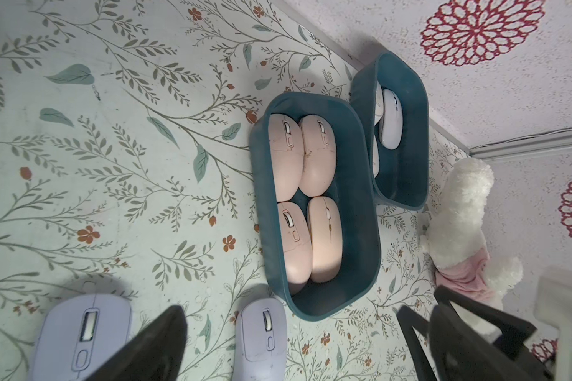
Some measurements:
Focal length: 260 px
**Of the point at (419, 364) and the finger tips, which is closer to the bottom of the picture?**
The point at (419, 364) is closer to the bottom edge than the finger tips.

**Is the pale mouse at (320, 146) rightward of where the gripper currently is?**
Yes.

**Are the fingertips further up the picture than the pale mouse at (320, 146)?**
No.

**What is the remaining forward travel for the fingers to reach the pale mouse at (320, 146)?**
10.9 inches from the fingertips.

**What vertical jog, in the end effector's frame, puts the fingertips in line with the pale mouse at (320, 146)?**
Move 1.8 inches down.

